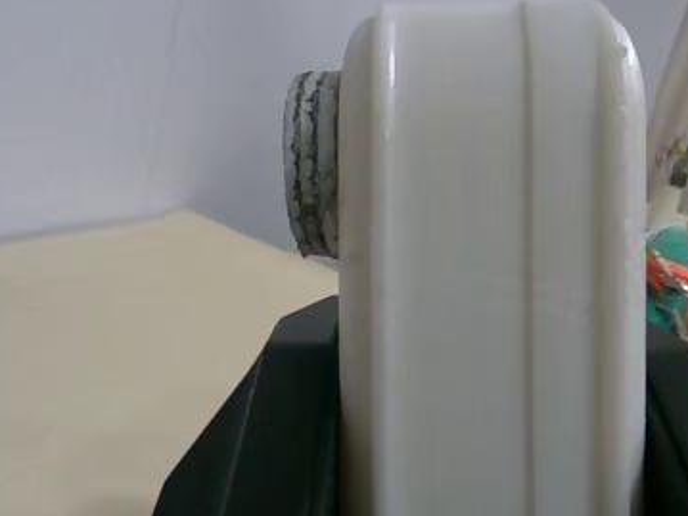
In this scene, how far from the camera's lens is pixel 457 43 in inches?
2.80

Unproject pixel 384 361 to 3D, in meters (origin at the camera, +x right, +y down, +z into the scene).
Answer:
(0.004, 0.009, 0.065)

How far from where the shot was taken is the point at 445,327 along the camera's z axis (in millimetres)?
65

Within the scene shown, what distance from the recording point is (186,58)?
0.881 m

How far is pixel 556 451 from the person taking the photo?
63 millimetres

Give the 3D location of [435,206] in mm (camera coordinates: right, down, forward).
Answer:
(8, -5, 68)

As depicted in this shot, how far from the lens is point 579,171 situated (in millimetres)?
67

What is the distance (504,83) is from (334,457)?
3.7 cm

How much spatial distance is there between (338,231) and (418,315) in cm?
1.5

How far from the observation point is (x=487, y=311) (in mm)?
65

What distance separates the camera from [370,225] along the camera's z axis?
68 mm

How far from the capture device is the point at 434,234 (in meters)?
0.067

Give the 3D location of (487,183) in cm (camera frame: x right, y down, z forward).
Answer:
(1.3, -0.7, 6.8)

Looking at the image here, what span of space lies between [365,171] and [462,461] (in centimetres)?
2.7

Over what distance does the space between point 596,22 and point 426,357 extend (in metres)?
0.036

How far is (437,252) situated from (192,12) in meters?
0.855

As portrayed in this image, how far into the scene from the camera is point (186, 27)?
2.832 feet

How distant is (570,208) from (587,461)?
0.022m
